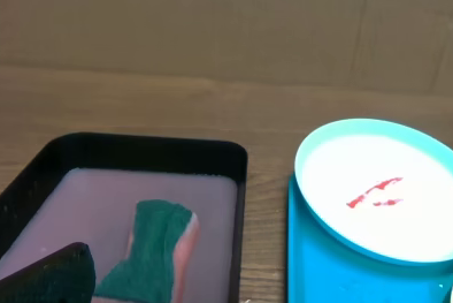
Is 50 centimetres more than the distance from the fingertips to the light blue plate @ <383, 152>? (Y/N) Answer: Y.
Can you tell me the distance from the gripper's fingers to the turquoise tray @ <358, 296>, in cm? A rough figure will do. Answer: 21 centimetres.
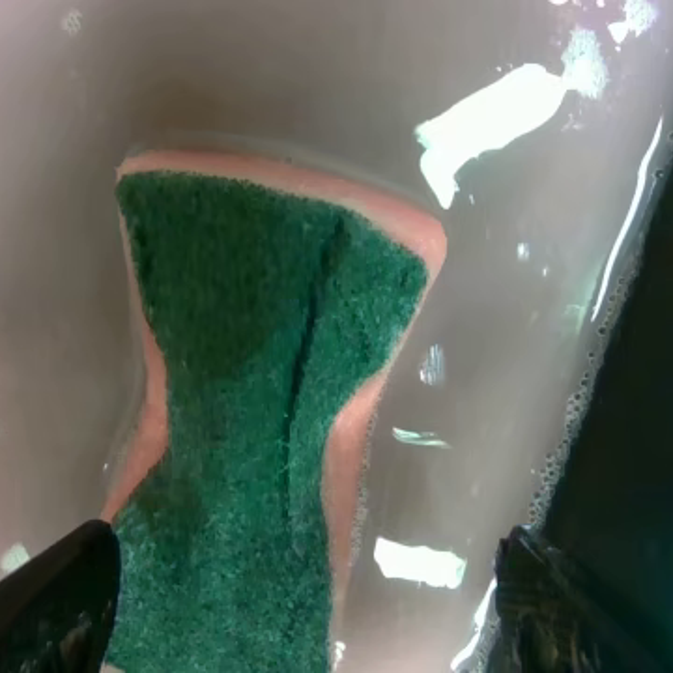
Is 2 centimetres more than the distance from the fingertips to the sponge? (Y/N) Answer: N.
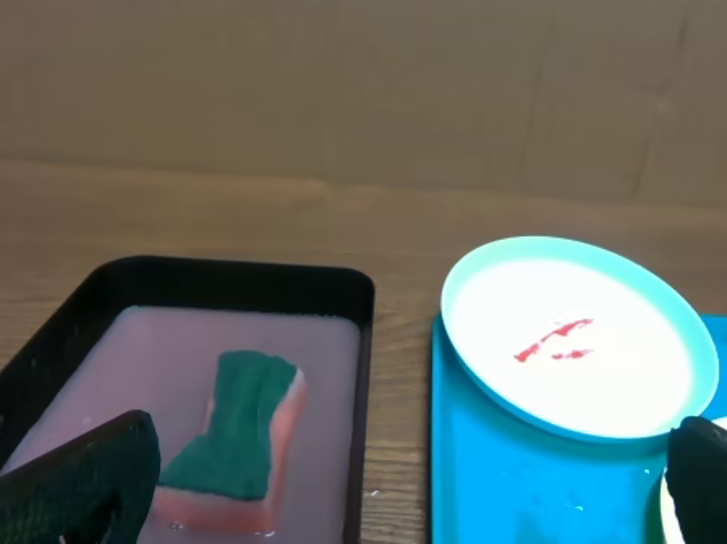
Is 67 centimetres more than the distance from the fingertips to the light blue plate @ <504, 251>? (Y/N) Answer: Y.
